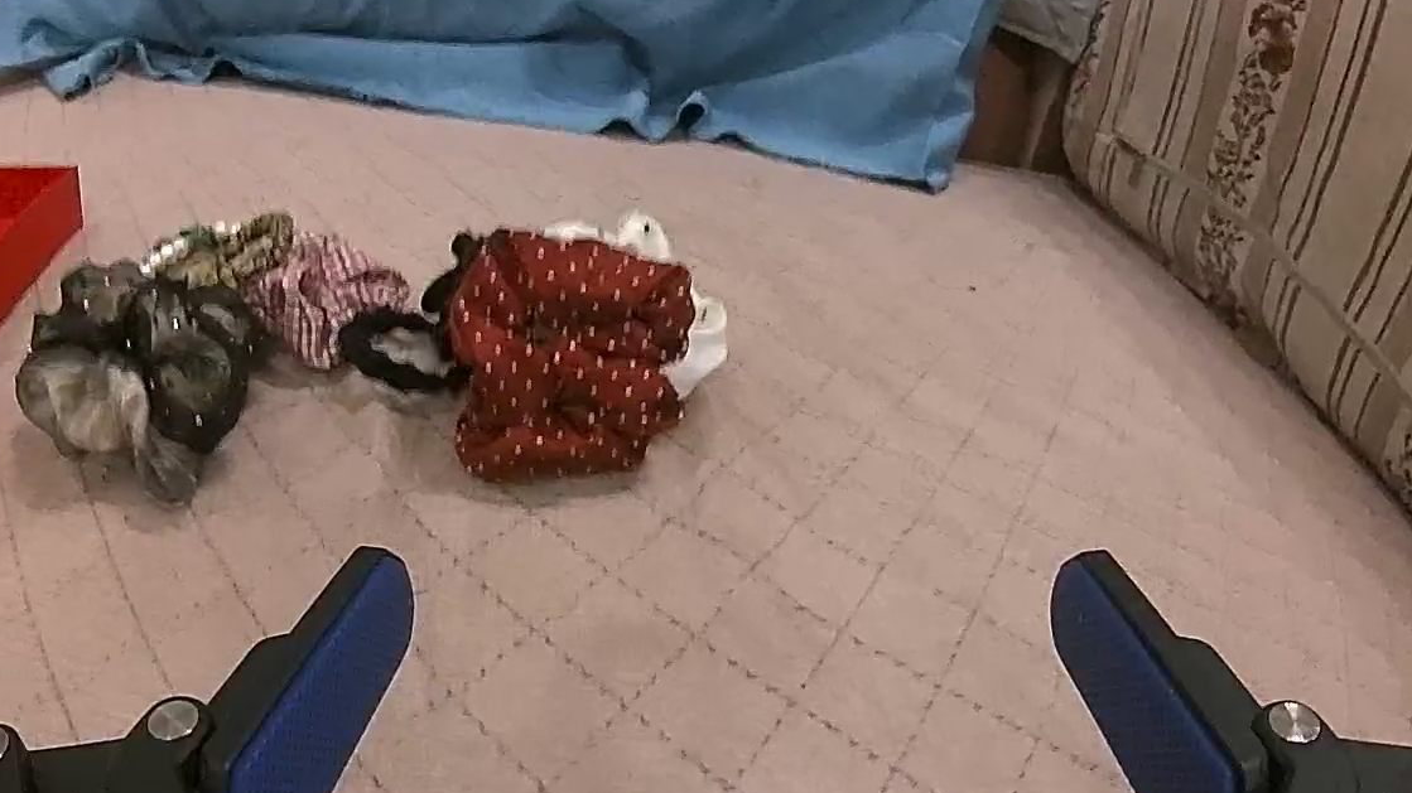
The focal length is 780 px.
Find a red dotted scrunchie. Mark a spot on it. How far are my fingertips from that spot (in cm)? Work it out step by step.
Where the fingertips would meet: at (740, 541), depth ≈ 12.9 cm
Red dotted scrunchie: at (563, 362), depth ≈ 24.0 cm
Forward = object depth - fingertip depth = 24.0 - 12.9 = 11.1 cm
Right of the fingertips ≈ -5.5 cm
Down from the fingertips ≈ -2.6 cm
Distance = sqrt(forward^2 + right^2 + down^2) = sqrt(11.1^2 + (-5.5)^2 + (-2.6)^2) = 12.7 cm
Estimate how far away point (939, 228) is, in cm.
53.7
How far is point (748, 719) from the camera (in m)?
0.191
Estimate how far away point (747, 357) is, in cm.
35.0
